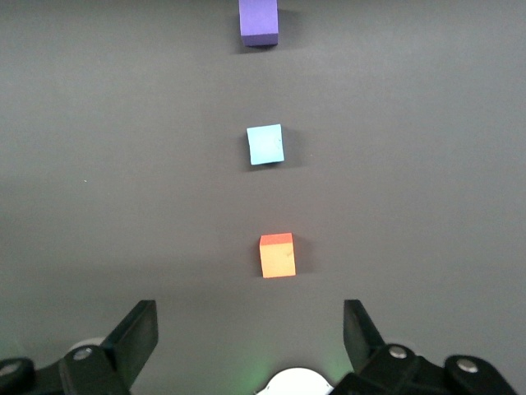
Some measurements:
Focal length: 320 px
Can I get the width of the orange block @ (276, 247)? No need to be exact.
About 0.06 metres, judging by the image.
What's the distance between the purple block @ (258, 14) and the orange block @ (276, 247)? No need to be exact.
They're about 0.39 metres apart.
